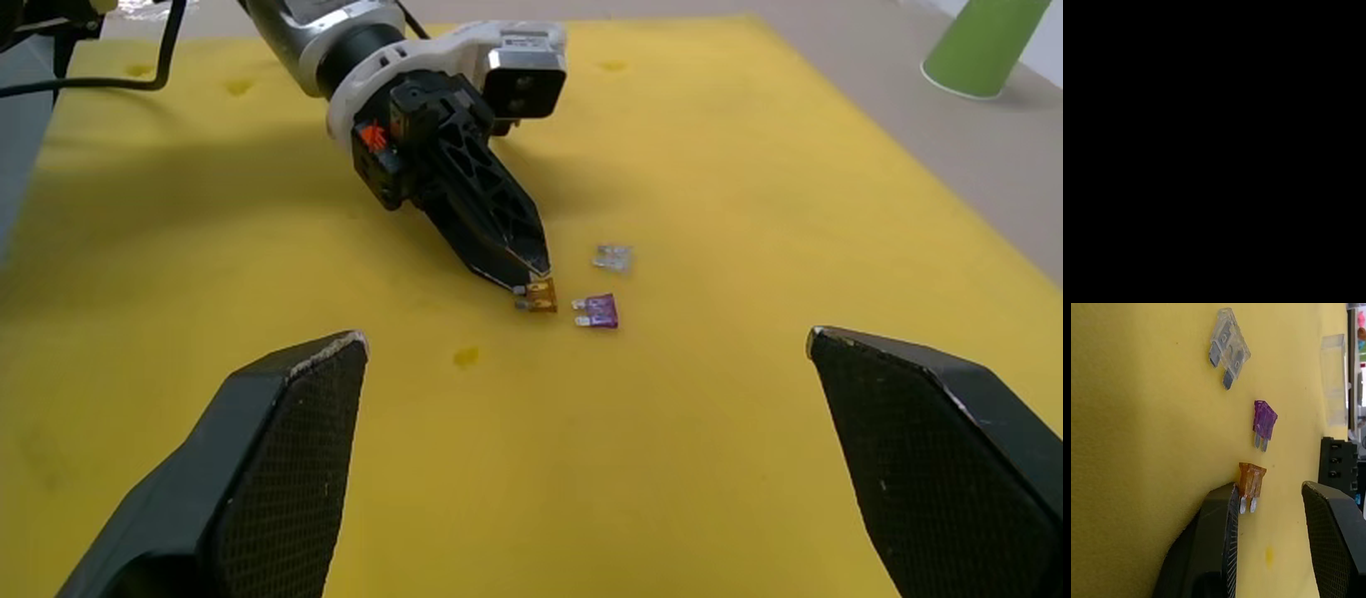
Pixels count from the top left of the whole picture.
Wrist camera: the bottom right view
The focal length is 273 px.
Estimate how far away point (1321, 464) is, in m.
0.255
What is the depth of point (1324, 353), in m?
0.264
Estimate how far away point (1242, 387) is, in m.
0.109
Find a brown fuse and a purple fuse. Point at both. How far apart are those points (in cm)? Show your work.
Brown fuse: pixel (1250, 485), depth: about 10.6 cm
Purple fuse: pixel (1264, 422), depth: about 12.1 cm
Gap in the image plane: about 2.7 cm
Depth gap = 12.1 - 10.6 = 1.5 cm
Straight-line distance = sqrt(gap in the image plane^2 + depth gap^2) = sqrt(2.7^2 + 1.5^2) = 3.1 cm
